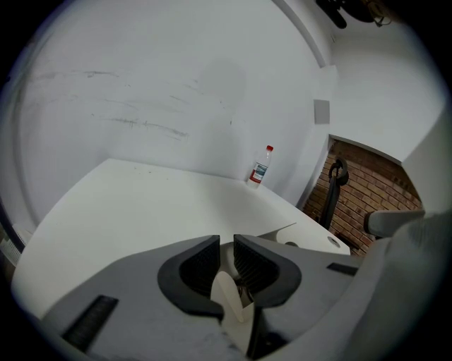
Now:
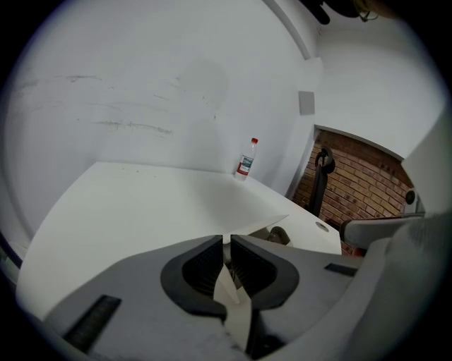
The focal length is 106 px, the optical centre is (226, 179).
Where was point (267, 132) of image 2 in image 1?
[281, 140]
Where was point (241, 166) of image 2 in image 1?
[254, 173]
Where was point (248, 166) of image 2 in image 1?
[262, 173]
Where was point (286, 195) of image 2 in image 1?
[297, 205]
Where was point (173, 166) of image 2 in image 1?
[186, 168]
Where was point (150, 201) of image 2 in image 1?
[161, 204]
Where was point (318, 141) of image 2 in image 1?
[332, 151]
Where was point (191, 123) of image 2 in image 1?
[207, 127]
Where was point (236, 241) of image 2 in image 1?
on the gripper
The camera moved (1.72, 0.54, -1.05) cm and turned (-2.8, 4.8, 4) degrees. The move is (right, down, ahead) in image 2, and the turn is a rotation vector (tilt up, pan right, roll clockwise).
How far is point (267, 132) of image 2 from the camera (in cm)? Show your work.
In image 1: (281, 140)
Lens distortion: too large to triangulate
Depth ~ 68.2 cm
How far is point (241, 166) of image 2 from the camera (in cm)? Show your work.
In image 1: (254, 173)
Lens distortion: small
With the camera's turn undone = (254, 173) rotated by (2.8, -4.8, -4) degrees = (244, 166)
Parallax in x = 244 - 241 = 3 px, too small to triangulate
Depth ~ 54.1 cm
